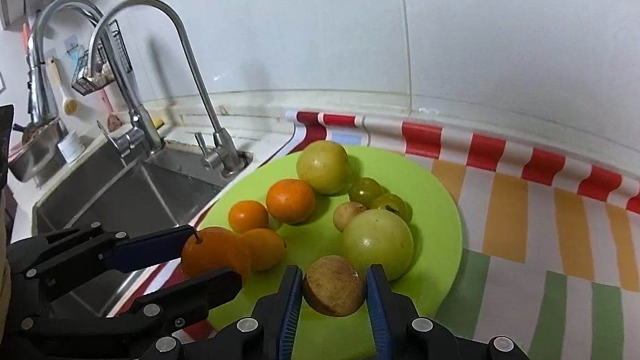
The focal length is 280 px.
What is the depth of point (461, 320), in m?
0.153
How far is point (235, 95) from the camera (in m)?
0.402
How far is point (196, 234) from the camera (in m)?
0.133
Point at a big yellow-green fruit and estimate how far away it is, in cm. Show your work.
Pixel: (323, 163)
Edges: (296, 167), (349, 167)
Apparent size = 349 − 296 = 53 px
True size ≈ 4.7 cm
Depth = focal length × true size / apparent size = 280 × 4.7 / 53 = 24.8 cm
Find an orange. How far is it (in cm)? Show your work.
Pixel: (290, 198)
Edges: (265, 201), (315, 201)
Apparent size = 315 − 265 = 50 px
True size ≈ 4.1 cm
Depth = focal length × true size / apparent size = 280 × 4.1 / 50 = 23.0 cm
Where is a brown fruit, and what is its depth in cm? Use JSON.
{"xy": [333, 287], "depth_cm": 10.8}
